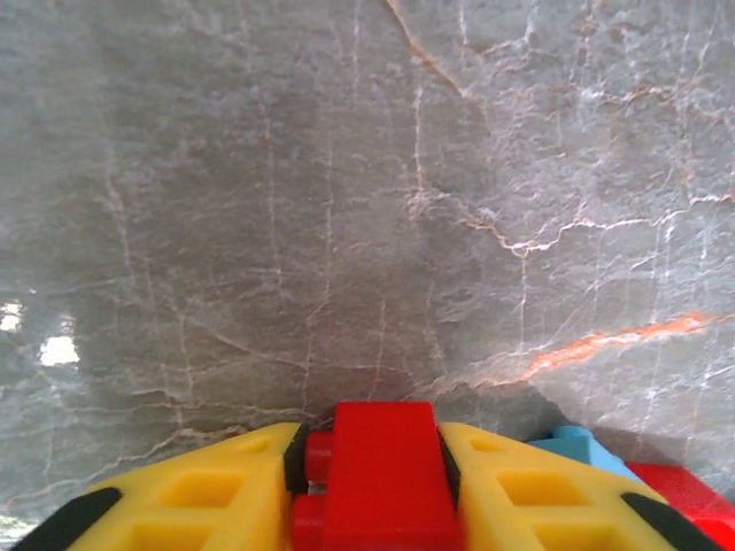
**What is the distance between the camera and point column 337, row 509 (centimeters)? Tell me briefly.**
Approximately 6.7 centimetres.

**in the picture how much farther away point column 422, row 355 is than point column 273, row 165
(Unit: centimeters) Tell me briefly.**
Something like 2.0 centimetres.

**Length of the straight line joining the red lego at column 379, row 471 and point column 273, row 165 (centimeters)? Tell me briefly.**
Approximately 5.3 centimetres.

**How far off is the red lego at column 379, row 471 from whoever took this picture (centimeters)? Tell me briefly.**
7.4 centimetres or so.

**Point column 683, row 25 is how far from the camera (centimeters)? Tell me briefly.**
Roughly 8.8 centimetres.

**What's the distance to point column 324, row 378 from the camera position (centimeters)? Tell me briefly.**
About 9.0 centimetres.

